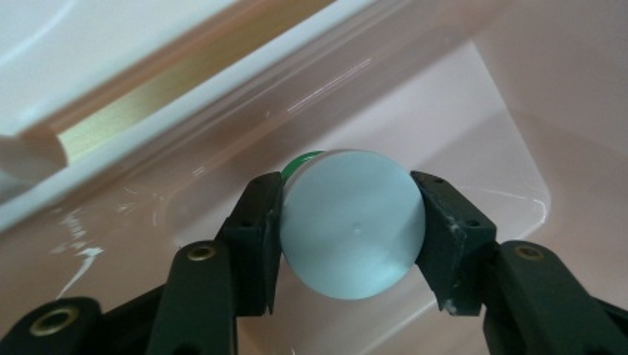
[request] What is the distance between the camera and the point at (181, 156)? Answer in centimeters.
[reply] Maybe 17.0 cm.
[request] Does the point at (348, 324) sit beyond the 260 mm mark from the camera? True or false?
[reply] False
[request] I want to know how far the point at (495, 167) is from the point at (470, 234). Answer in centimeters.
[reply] It comes to 14.9 cm.
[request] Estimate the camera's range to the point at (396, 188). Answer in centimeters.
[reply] Somewhere near 8.1 cm.
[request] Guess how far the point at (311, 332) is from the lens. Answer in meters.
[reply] It's roughly 0.189 m from the lens.
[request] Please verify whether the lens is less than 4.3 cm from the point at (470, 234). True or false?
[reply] False
